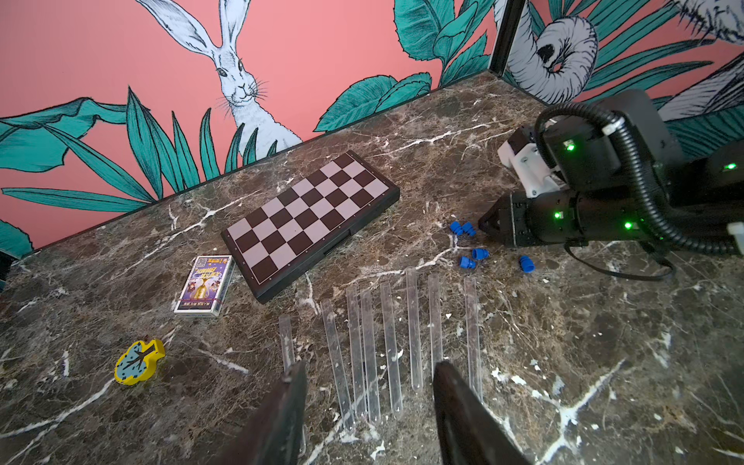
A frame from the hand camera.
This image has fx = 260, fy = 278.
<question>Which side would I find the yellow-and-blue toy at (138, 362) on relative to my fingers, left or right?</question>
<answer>Left!</answer>
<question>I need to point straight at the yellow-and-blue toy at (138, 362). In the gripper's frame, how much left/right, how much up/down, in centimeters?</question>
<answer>Aligning the claw with the yellow-and-blue toy at (138, 362) in the gripper frame takes 29.9 centimeters to the left and 21.9 centimeters down.</answer>
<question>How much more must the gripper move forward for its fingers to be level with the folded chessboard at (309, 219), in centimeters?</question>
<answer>Estimated 33.0 centimeters.</answer>
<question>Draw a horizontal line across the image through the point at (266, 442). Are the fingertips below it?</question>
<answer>No.</answer>
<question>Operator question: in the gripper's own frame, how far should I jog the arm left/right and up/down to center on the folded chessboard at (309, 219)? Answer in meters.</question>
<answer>To center the folded chessboard at (309, 219) on the tool axis, the gripper moves 0.094 meters to the left and 0.100 meters down.</answer>
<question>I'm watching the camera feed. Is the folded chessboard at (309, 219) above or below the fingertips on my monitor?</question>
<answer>The folded chessboard at (309, 219) appears above the fingertips in the frame.</answer>
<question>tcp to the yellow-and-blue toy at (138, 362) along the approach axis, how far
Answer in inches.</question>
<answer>Approx. 6.6 inches.</answer>
